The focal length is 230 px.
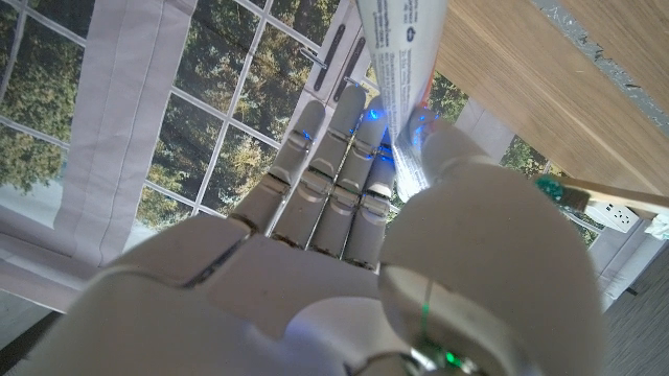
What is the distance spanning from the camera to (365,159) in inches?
4.78

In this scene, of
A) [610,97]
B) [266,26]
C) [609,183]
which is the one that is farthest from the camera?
[609,183]

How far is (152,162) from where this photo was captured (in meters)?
0.498

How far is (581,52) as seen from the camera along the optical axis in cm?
26.5

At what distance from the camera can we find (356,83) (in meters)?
0.484

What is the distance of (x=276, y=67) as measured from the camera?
18.37 inches

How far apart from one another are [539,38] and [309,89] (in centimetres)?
36.2

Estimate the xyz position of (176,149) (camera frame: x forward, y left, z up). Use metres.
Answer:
(0.495, 0.343, 0.091)

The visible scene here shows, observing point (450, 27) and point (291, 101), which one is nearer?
point (450, 27)

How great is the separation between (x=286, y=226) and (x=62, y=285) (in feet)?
2.531

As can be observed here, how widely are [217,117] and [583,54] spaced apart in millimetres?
570

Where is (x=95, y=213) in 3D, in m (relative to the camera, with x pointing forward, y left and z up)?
(0.519, 0.538, -0.035)

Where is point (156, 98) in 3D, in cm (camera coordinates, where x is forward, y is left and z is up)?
(46.6, 36.3, 18.0)

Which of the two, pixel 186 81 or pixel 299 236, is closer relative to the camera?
pixel 299 236

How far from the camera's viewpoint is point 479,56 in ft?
1.227

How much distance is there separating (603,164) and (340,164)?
613mm

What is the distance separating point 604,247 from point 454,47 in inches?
29.24

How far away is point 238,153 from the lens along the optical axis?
19.90 inches

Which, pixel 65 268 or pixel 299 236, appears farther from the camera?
pixel 65 268

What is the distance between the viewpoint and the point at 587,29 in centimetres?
23.8

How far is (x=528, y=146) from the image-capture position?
0.563 metres

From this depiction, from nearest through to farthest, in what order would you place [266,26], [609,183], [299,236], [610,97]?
1. [299,236]
2. [610,97]
3. [266,26]
4. [609,183]

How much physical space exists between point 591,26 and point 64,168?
2.854ft
